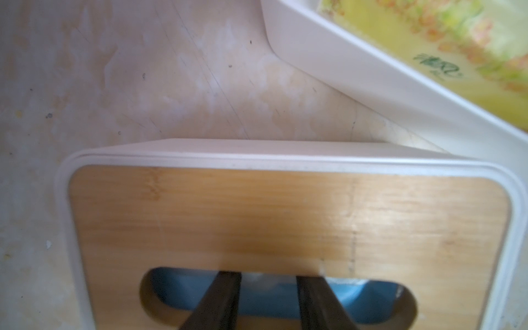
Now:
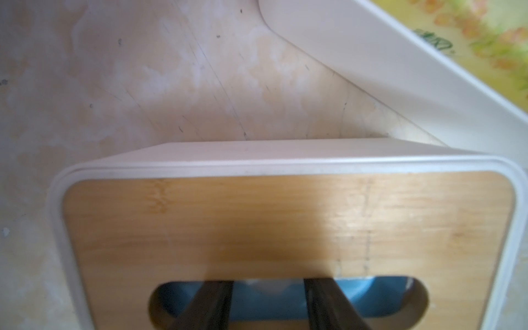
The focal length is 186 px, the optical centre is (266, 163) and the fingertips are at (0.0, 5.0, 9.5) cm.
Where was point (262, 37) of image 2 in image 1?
[271, 64]
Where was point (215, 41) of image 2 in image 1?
[227, 71]
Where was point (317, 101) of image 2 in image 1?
[325, 120]
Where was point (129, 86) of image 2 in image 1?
[151, 114]
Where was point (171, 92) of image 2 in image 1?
[188, 118]
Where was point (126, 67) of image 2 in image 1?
[149, 98]
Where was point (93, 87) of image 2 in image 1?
[121, 116]
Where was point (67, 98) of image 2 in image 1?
[100, 127]
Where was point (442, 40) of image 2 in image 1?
[448, 64]
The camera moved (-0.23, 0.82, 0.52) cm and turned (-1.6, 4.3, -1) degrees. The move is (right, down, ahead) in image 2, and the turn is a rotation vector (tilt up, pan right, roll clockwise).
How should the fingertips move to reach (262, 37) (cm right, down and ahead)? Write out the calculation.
In image 1: (271, 64)
Lens distortion: small, but non-square pixels can throw off triangulation
Depth by eye ≈ 10.8 cm
Right of the camera ≈ -0.2 cm
Down from the camera ≈ -6.8 cm
Offset = (right, down, depth) - fingertips = (-0.2, -6.8, 10.8) - (0.0, 5.0, 9.5) = (-0.2, -11.8, 1.3) cm
If I closed now, would that point be between the fingertips? no
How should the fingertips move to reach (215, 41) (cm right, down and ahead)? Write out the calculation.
In image 1: (227, 71)
Lens distortion: small, but non-square pixels can throw off triangulation
Depth by eye ≈ 10.9 cm
Right of the camera ≈ -3.0 cm
Down from the camera ≈ -6.7 cm
Offset = (right, down, depth) - fingertips = (-3.0, -6.7, 10.9) - (0.0, 5.0, 9.5) = (-3.0, -11.7, 1.4) cm
If I closed now, would that point be between the fingertips? no
